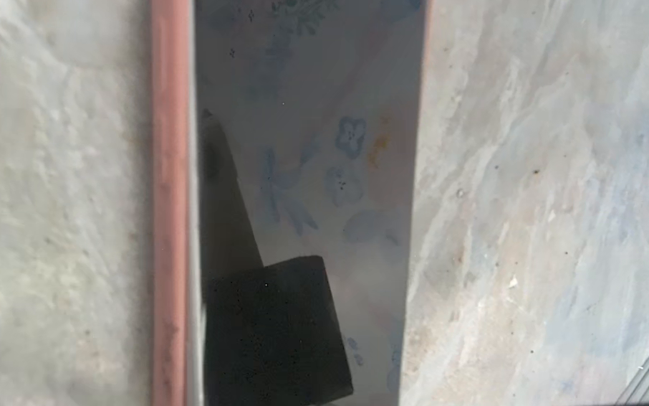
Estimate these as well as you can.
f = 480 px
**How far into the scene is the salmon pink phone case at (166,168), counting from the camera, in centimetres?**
around 8.7 cm

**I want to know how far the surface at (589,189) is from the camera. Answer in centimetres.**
around 31.2 cm

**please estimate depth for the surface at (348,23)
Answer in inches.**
around 4.6 in

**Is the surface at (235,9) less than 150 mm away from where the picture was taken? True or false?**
true

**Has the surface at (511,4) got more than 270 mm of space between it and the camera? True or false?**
false

